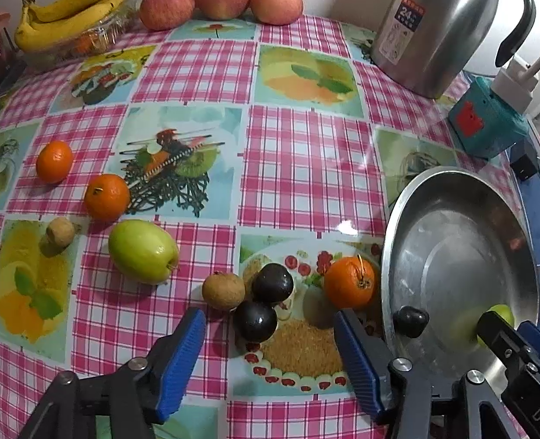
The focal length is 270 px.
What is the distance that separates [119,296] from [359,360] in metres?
0.165

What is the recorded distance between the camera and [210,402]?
0.476ft

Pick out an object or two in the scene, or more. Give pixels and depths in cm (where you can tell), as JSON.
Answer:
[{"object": "worktop", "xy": [306, 162], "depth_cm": 22.1}, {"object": "orange", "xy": [349, 282], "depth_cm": 15.7}, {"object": "green apple", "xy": [142, 251], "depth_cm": 14.5}, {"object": "small brown fruit", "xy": [222, 291], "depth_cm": 15.3}, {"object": "steel kettle", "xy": [440, 20]}]

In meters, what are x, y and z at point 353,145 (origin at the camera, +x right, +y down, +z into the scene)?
(0.078, -0.070, 0.237)

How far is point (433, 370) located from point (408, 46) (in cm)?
35.2

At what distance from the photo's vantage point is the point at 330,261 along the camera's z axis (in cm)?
19.3

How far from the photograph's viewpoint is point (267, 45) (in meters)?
0.283

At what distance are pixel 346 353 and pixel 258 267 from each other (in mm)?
104

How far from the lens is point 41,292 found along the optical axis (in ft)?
0.503

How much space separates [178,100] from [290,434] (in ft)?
0.992

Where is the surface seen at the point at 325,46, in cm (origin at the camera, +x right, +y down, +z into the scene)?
(7.6, -23.9, 30.2)

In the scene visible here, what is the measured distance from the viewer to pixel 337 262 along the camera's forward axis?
17.1 cm

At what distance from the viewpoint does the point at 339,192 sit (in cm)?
21.5

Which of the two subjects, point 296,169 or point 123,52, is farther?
point 123,52

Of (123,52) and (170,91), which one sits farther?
(123,52)

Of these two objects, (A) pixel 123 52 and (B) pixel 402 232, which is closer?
(B) pixel 402 232

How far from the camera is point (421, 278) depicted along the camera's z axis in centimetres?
19.6

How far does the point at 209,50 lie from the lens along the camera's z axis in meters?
0.268
